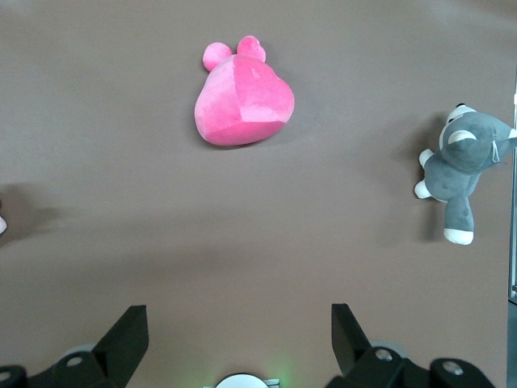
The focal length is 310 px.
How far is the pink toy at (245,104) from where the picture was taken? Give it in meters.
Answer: 0.532 meters
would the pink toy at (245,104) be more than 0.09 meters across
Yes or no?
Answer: yes
